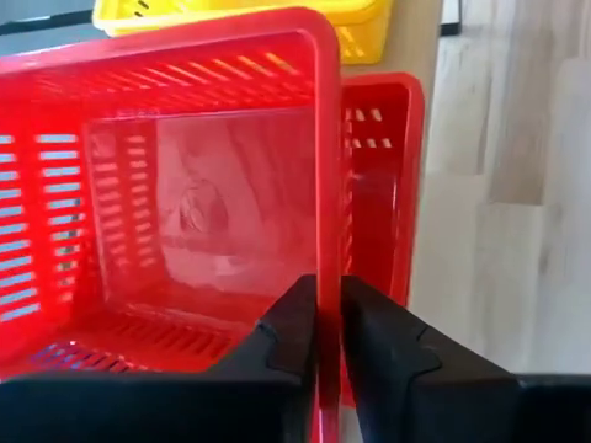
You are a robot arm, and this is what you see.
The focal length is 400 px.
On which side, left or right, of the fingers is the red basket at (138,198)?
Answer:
Easy: left.
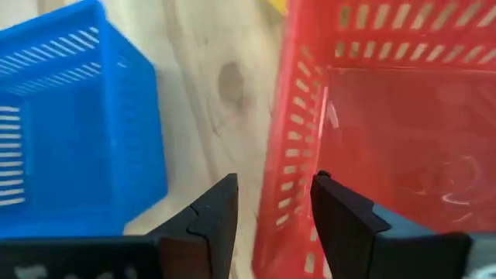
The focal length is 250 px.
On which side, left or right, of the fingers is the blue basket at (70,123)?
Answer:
Easy: left.
